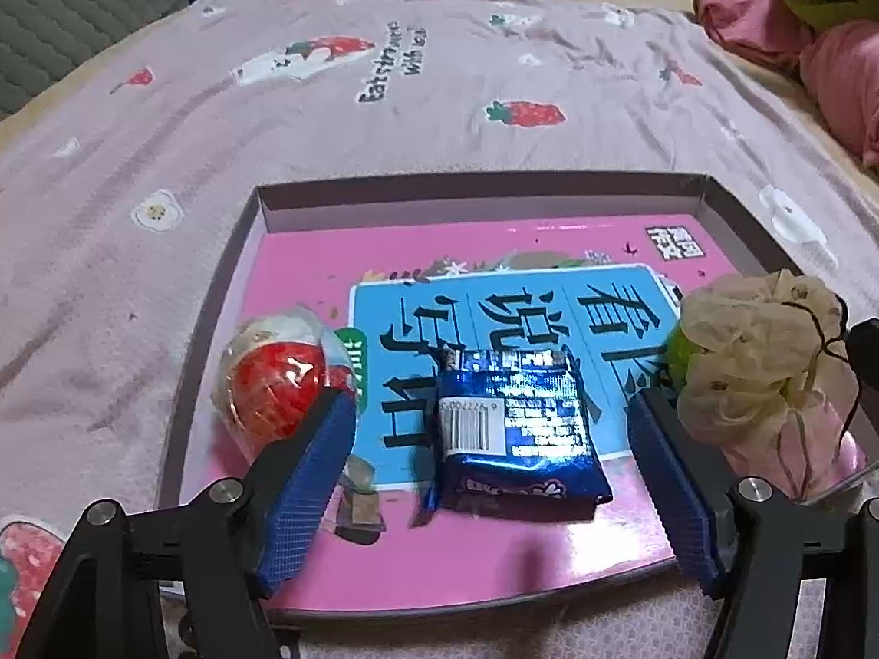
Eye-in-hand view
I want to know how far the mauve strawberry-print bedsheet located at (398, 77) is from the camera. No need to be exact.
The depth is 44 cm.
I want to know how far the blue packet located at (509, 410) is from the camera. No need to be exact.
The depth is 16 cm.
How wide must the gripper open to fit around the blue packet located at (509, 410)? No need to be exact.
My estimate is 5 cm.
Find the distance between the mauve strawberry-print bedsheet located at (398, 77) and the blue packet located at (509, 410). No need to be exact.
approx 39 cm
